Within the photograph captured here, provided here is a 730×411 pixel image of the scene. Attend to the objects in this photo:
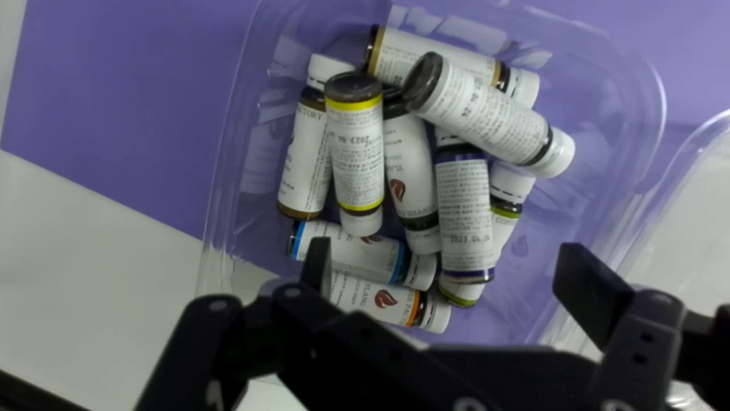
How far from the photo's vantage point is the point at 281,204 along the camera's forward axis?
0.21 meters

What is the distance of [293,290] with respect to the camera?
4.54 inches

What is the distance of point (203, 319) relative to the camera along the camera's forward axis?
101 millimetres

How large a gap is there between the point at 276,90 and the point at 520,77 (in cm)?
11.4

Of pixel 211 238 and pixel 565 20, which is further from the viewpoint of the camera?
pixel 211 238

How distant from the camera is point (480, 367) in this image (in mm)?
91

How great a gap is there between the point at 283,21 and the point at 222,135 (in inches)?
2.53

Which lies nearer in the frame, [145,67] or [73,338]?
[145,67]

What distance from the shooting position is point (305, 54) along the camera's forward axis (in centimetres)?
20.1

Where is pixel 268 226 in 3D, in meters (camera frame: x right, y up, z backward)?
(-0.055, -0.011, -0.235)

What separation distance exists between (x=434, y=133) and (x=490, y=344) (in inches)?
5.70

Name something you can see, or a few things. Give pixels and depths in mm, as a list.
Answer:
- green-banded bottle [410, 177]: 194 mm
- brown-banded bottle [305, 154]: 193 mm
- dark-blue-banded bottle [465, 217]: 190 mm
- yellow-banded bottle [359, 154]: 176 mm

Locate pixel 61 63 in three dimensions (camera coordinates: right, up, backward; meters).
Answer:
(-0.150, 0.071, -0.205)

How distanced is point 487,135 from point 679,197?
5.16 inches

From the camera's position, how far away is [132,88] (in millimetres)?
209

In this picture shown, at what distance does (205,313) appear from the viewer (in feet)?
0.34

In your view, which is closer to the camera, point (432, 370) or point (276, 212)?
point (432, 370)

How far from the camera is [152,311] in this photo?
260mm
